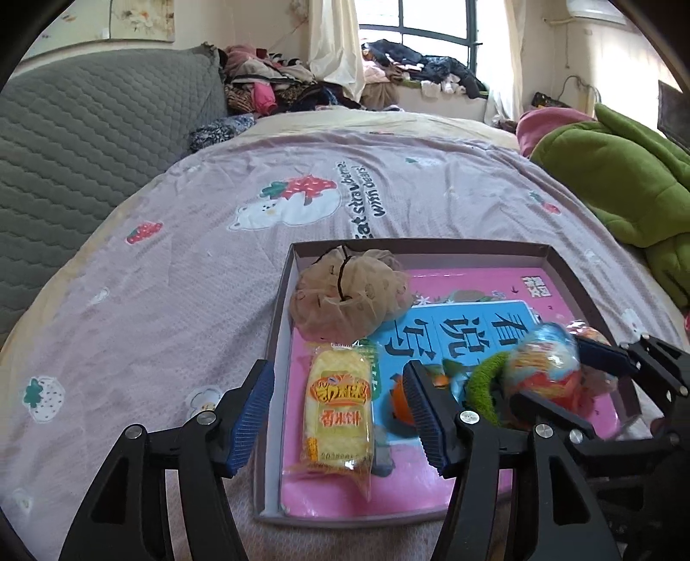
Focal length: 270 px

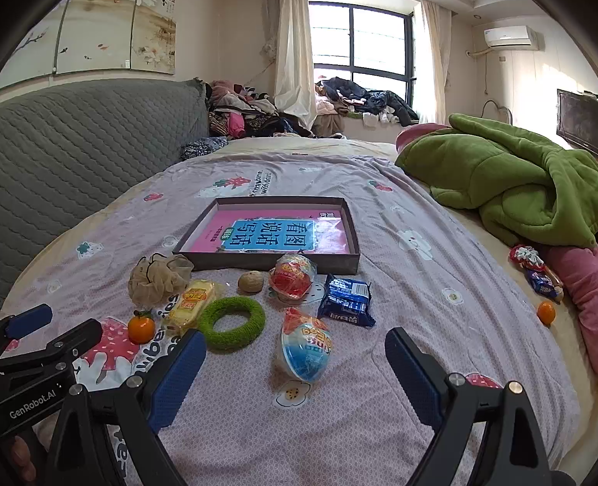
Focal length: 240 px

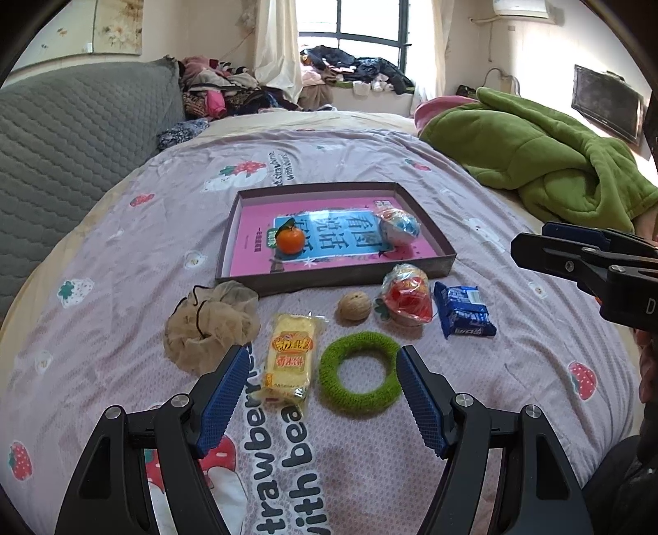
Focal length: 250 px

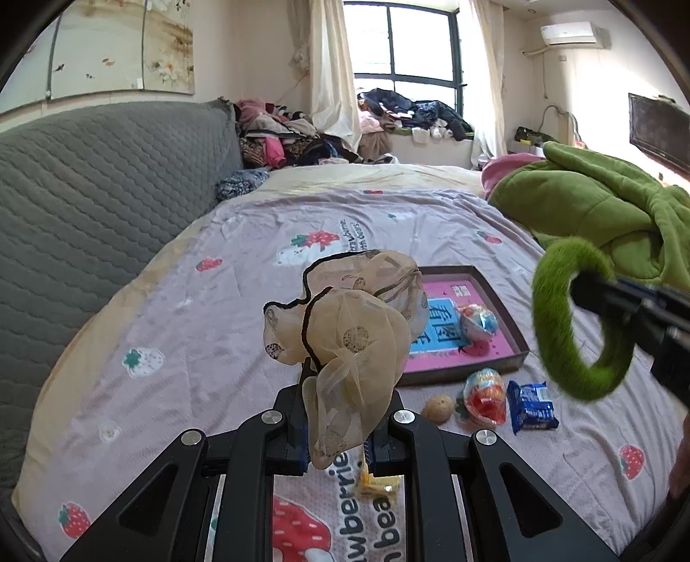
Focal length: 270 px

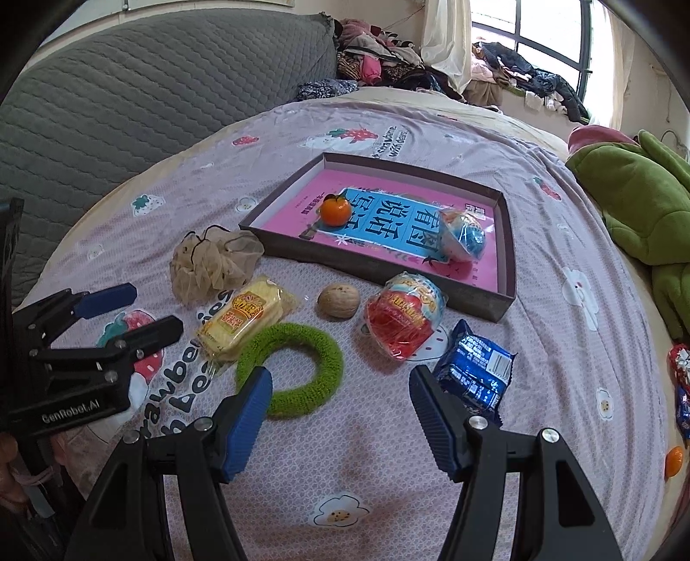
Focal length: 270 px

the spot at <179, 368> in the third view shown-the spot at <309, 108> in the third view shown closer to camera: The spot at <179, 368> in the third view shown.
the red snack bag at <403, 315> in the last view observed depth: 0.176 m.
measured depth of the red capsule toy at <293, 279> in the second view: 0.275 m.
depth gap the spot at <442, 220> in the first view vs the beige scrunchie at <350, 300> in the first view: 0.136 m.
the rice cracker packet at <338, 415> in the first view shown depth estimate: 0.140 m.
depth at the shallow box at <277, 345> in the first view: 0.181 m.
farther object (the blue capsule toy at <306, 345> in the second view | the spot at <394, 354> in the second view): The blue capsule toy at <306, 345> in the second view.
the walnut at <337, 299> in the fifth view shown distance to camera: 0.212 m.
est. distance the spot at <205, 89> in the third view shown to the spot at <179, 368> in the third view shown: 1.903 m.
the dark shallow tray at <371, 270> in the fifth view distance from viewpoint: 0.249 m.
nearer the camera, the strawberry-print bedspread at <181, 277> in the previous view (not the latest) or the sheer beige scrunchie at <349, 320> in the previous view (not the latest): The sheer beige scrunchie.
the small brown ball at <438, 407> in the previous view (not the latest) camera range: 0.254 m.
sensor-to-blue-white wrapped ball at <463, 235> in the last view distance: 0.232 m.
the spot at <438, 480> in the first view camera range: 0.127 m.
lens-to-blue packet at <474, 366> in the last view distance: 0.172 m.
